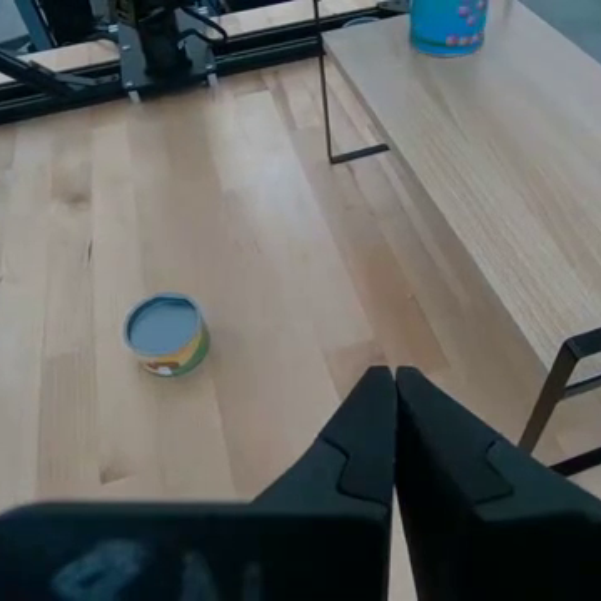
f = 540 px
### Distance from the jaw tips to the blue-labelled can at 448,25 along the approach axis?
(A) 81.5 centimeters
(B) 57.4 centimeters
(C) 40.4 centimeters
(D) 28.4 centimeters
C

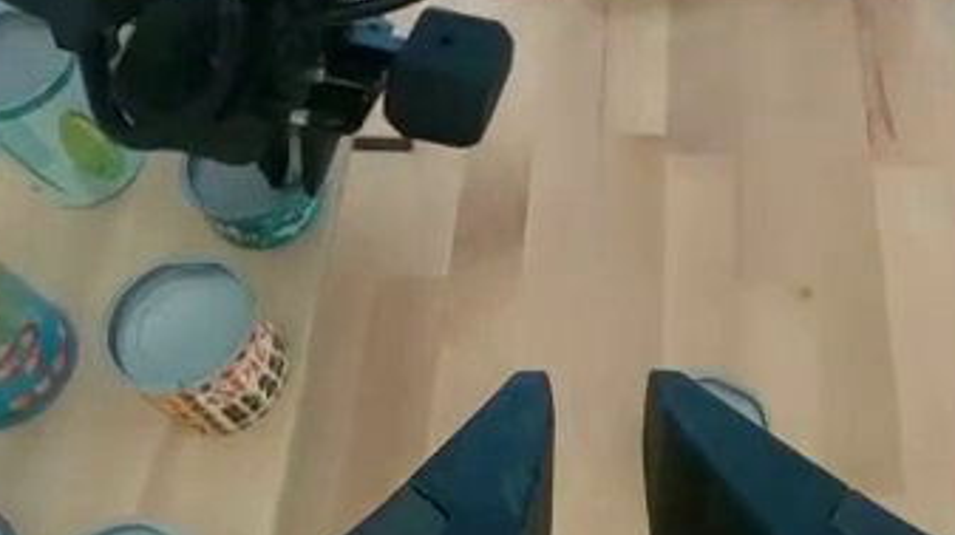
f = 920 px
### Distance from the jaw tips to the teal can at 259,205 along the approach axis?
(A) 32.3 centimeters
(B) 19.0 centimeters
A

